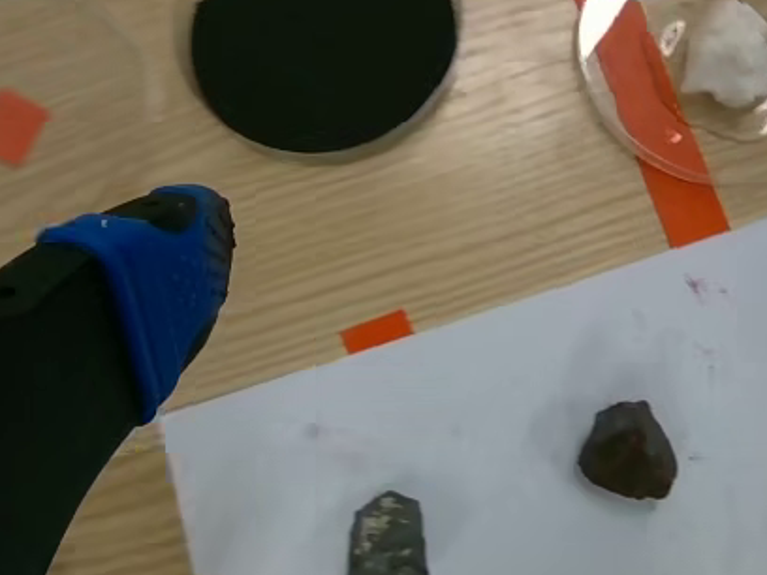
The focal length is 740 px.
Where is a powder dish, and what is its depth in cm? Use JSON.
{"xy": [322, 34], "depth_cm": 23.4}
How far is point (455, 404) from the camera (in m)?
0.213
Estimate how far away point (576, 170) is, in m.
0.229
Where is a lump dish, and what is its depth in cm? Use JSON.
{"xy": [719, 53], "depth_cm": 22.3}
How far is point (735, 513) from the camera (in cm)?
20.8
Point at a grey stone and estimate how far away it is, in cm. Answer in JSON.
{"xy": [386, 543], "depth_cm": 18.9}
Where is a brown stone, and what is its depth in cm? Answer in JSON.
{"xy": [628, 450], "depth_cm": 19.3}
